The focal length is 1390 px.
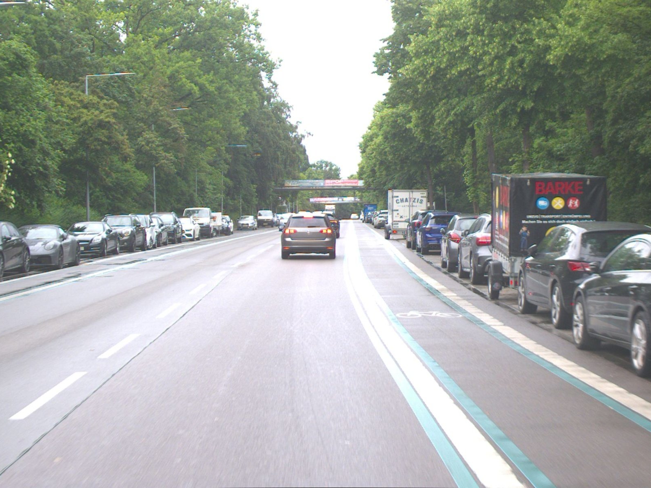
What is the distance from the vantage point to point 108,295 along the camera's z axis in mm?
26136

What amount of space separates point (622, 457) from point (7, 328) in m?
12.0

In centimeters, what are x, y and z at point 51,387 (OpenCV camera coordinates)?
(-240, 125, 1222)

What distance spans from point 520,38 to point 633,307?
32712 millimetres

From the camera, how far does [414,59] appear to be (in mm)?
56030

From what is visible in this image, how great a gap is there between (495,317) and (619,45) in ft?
81.4

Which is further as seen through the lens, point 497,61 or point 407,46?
point 407,46

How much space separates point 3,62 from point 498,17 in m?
16.6

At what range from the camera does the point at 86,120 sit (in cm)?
6346

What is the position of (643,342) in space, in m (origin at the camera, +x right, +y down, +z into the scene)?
(3.05, 0.94, 13.40)

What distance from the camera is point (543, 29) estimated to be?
4536 centimetres

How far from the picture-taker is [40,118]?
155 ft

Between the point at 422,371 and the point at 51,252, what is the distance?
27.5 meters

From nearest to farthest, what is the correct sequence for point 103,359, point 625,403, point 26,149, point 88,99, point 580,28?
point 625,403, point 103,359, point 580,28, point 26,149, point 88,99

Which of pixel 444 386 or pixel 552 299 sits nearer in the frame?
pixel 444 386

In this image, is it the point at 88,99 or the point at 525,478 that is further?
the point at 88,99

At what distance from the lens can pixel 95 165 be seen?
6704 cm

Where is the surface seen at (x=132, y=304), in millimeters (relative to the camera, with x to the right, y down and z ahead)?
(-3283, 1025, 23678)

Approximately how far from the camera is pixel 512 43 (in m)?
45.6

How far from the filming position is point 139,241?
184 feet

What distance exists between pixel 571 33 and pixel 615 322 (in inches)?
1235

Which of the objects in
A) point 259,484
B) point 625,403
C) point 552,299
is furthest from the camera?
point 552,299

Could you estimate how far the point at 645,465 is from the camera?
339 inches
